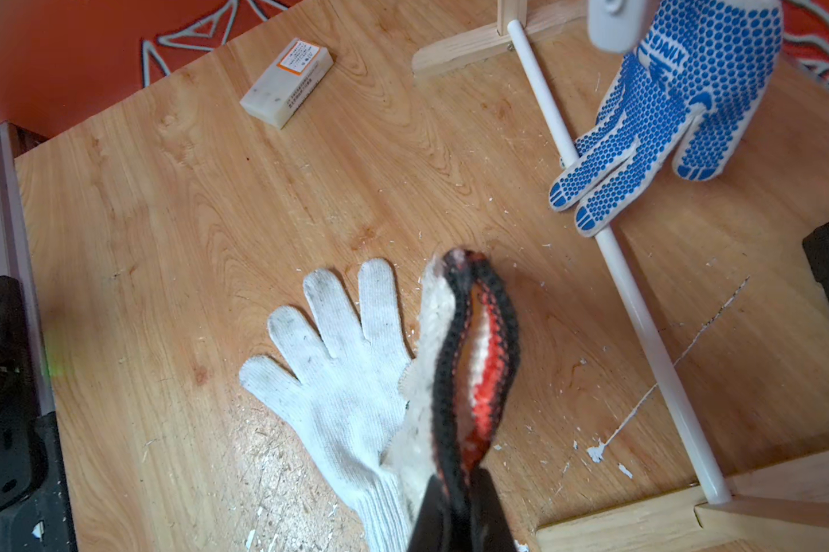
Fingertips: closer than 40cm to the clipped dotted glove near (x=691, y=81)?

Yes.

Given the gripper's current pointing direction, how far ahead of the fingertips is the off-white glove near (x=339, y=401)?

The approach-axis offset between the TCP and the off-white glove near (x=339, y=401) is 15.6cm.

How far left/right must the TCP travel to sit in line with the off-white glove near (x=339, y=401)?

In the left-right direction, the off-white glove near (x=339, y=401) is displaced from the claw by 9.2cm to the left.

